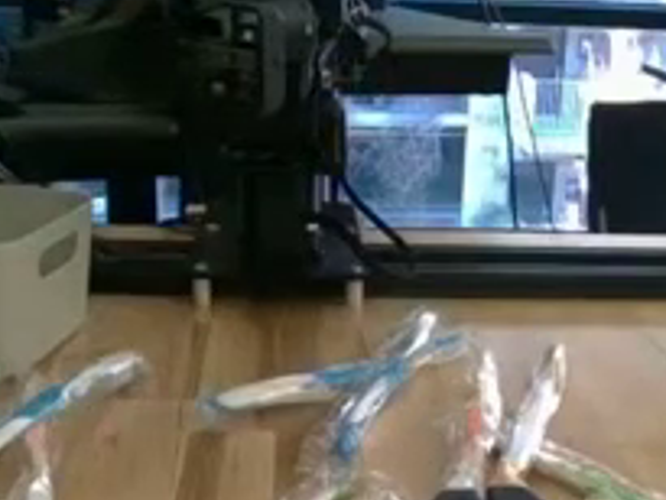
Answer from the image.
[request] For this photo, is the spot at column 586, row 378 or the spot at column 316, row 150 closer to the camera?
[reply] spot at column 586, row 378
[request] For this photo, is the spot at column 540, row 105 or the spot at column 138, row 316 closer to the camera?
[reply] spot at column 138, row 316
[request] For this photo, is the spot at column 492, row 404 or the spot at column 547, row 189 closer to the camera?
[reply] spot at column 492, row 404
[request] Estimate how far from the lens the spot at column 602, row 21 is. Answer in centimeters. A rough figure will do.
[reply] 376
